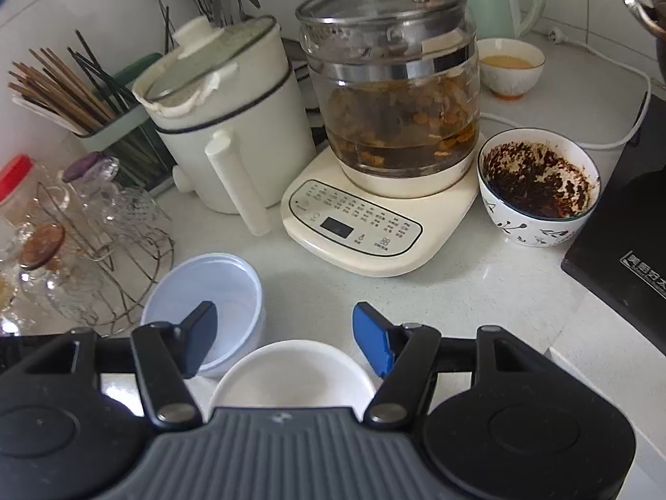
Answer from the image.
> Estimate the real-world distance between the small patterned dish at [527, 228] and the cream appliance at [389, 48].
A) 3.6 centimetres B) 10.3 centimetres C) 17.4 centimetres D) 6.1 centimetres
C) 17.4 centimetres
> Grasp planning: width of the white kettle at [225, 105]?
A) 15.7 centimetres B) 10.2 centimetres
A) 15.7 centimetres
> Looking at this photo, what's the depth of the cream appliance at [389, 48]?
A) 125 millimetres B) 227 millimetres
B) 227 millimetres
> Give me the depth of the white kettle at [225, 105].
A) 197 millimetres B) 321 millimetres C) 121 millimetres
B) 321 millimetres
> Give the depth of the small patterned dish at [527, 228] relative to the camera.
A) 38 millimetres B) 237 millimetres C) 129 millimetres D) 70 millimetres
B) 237 millimetres
